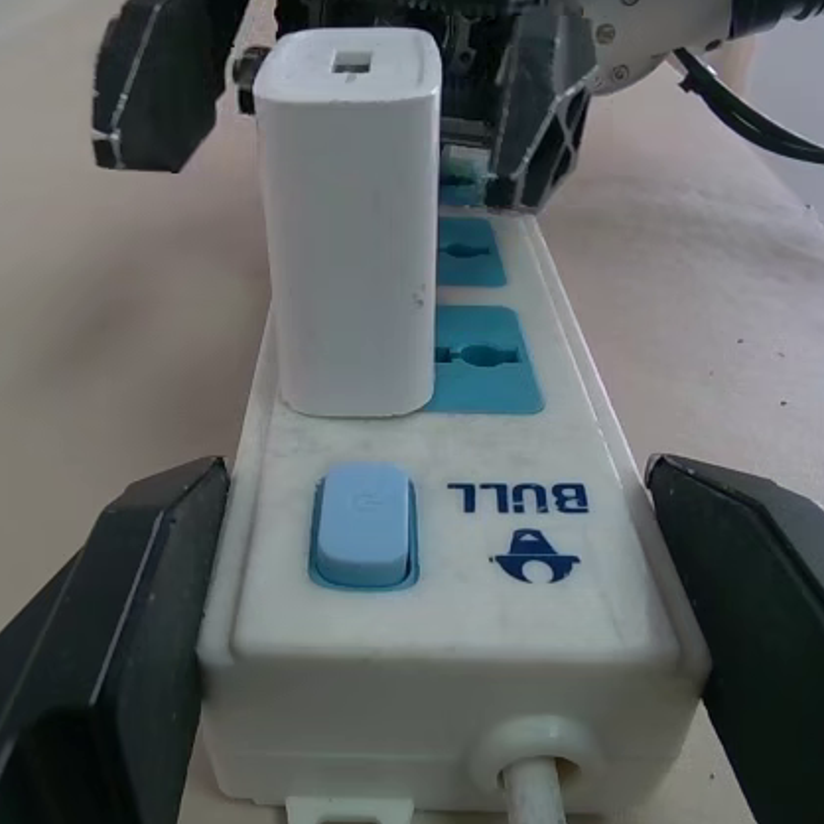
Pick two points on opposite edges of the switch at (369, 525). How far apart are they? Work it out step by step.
Real size ≈ 1.2 cm
Opposite edges: (316, 525), (414, 525)
Size in pixels = 414 - 316 = 98 px
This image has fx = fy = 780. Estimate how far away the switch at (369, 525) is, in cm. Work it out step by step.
Distance from the camera = focal length × real size / size in pixels = 780 × 1.2 / 98 = 9.6 cm
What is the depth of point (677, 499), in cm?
9.5
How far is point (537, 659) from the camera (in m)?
0.082
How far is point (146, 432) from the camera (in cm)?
16.3
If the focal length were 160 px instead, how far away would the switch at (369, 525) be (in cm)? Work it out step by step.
Distance from the camera = focal length × real size / size in pixels = 160 × 1.2 / 98 = 2.0 cm
